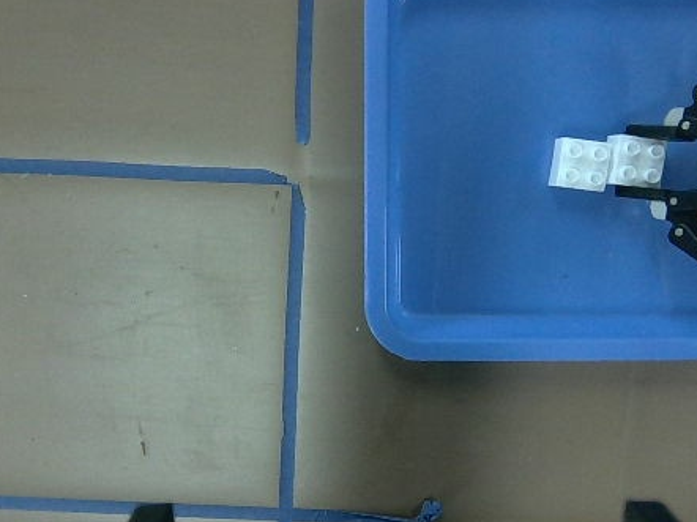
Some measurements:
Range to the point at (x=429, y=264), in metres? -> 0.50 m
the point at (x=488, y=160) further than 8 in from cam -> yes
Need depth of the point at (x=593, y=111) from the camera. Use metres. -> 0.49 m
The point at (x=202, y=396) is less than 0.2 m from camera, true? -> no
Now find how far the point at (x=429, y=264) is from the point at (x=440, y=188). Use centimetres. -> 5 cm
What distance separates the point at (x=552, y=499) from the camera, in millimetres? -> 527 mm
